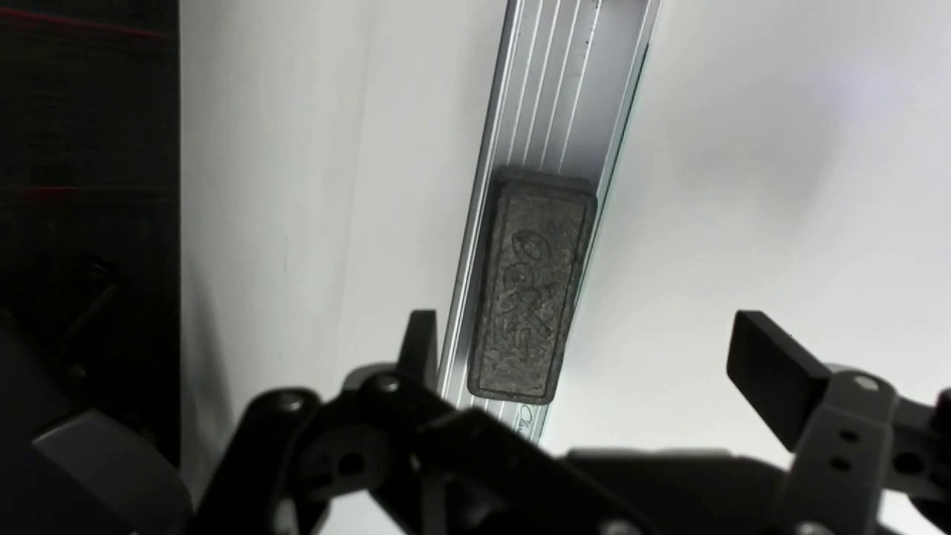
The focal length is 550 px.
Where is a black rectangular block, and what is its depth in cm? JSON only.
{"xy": [546, 205], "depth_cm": 26.2}
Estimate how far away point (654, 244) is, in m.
0.28
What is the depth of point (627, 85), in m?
0.27
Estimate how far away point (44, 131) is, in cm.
99.4
